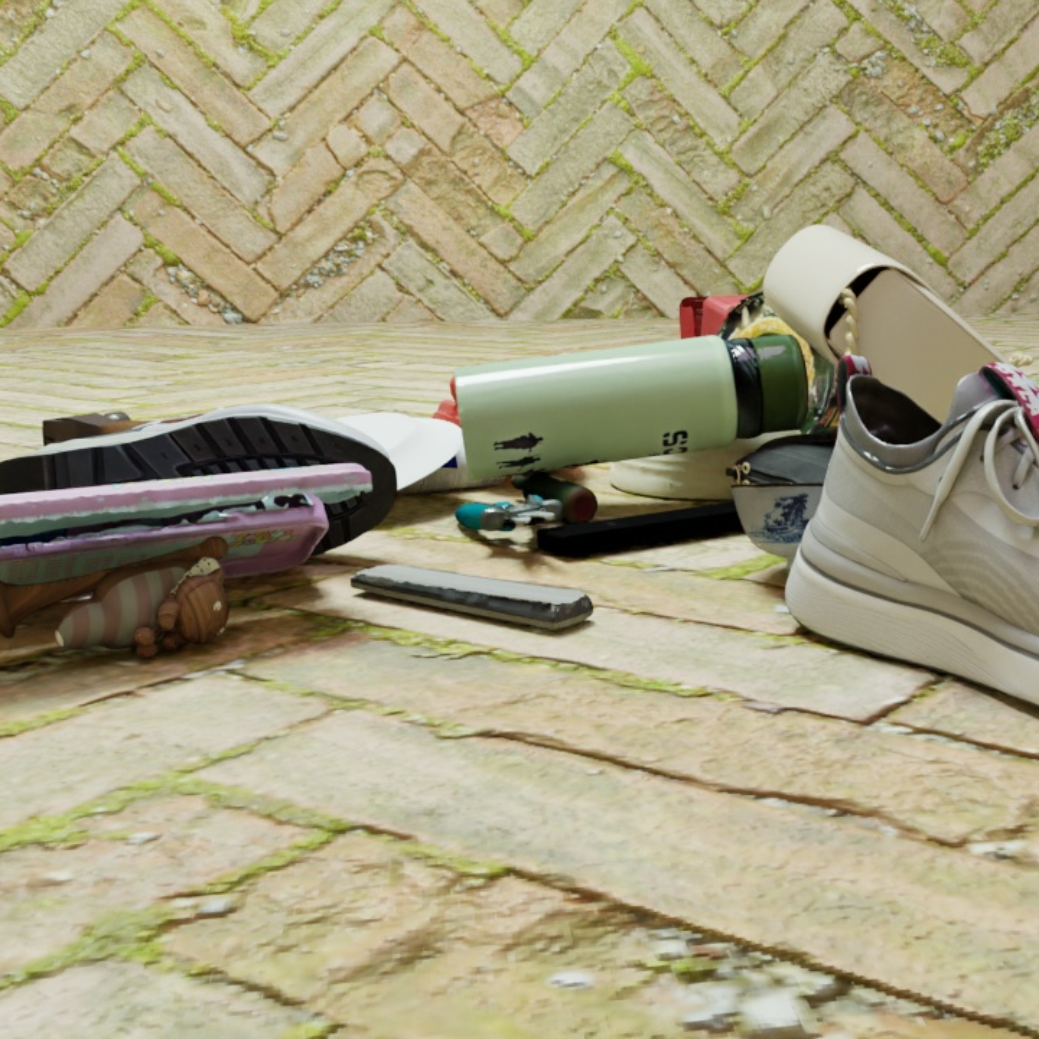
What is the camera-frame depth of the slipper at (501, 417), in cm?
104.7
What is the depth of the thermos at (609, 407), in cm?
88.2
